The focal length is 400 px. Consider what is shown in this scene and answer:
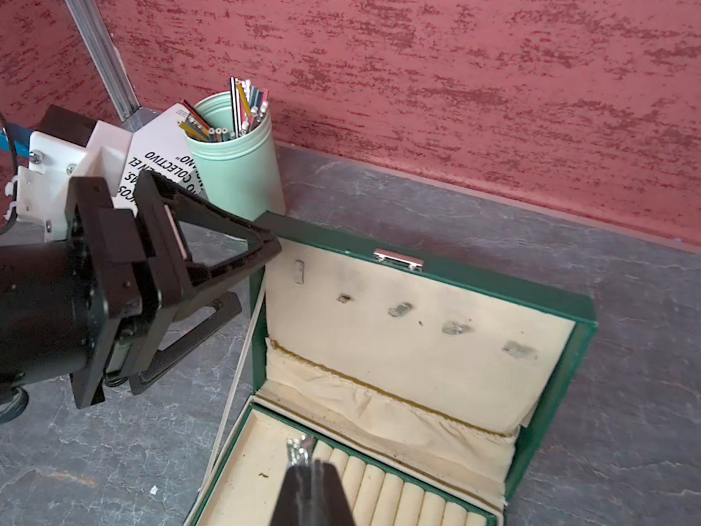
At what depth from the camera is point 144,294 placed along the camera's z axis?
0.157m

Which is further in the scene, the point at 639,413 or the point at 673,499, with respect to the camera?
the point at 639,413

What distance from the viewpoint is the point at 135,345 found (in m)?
0.167

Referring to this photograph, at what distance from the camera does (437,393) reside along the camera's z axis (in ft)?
1.087

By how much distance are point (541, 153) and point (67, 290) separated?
575 millimetres

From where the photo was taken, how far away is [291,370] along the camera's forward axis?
1.205ft

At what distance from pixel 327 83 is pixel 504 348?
1.526 ft

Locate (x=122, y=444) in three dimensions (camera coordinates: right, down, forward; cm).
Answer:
(-23.9, 17.7, 39.9)

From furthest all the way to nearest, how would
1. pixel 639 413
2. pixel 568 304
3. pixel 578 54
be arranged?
pixel 578 54 → pixel 639 413 → pixel 568 304

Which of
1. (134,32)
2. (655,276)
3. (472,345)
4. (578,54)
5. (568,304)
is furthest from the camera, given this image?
(134,32)

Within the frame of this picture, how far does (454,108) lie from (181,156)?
16.10 inches

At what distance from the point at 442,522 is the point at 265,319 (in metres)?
0.204

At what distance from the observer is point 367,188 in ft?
2.046

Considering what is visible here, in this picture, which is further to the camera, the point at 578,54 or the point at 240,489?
the point at 578,54

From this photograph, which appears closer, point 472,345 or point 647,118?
point 472,345

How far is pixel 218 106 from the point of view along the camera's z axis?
50.3cm

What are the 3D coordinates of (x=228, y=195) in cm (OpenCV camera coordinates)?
(-15.8, -8.0, 50.0)

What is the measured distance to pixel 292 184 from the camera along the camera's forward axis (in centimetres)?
63.3

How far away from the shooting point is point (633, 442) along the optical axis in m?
0.416

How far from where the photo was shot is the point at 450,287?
0.942ft

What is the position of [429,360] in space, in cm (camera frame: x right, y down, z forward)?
(5.8, 7.0, 31.9)

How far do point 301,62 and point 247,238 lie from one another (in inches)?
18.22

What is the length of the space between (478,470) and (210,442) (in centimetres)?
25.5
